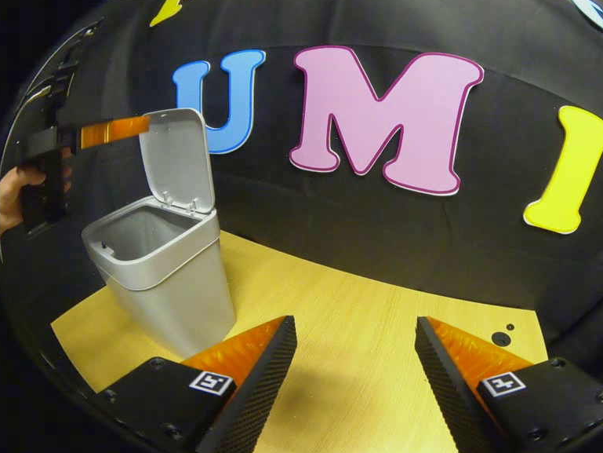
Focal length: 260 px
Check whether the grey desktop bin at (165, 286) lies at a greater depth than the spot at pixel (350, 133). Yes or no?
no
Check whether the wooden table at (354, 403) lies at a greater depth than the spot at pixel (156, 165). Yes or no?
no
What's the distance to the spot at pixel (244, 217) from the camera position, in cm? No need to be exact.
76 cm
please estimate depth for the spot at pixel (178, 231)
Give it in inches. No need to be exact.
19 in
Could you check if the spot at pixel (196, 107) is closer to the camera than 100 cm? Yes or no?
yes
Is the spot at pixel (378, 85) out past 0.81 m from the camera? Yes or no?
no
